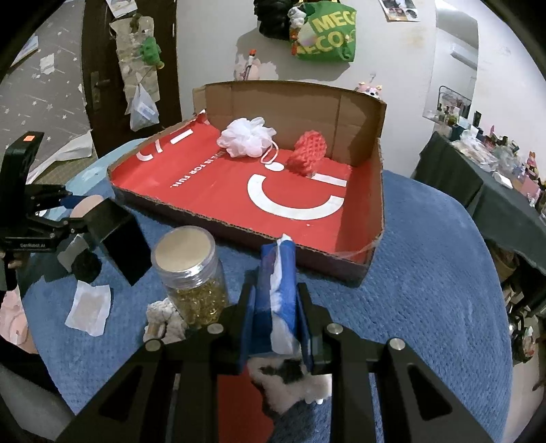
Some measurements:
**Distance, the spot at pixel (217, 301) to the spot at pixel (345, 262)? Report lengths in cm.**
9.7 centimetres

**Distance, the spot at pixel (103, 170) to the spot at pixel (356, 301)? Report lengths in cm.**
59.3 centimetres

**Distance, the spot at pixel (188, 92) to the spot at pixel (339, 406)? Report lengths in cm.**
183.1 centimetres

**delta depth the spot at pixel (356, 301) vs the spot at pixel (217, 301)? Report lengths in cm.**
3.9 centimetres

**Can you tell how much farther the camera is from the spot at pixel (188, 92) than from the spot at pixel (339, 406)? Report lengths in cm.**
121.6 centimetres

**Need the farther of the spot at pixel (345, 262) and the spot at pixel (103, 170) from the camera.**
The spot at pixel (103, 170)

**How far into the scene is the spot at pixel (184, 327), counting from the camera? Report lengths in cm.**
13.7 centimetres

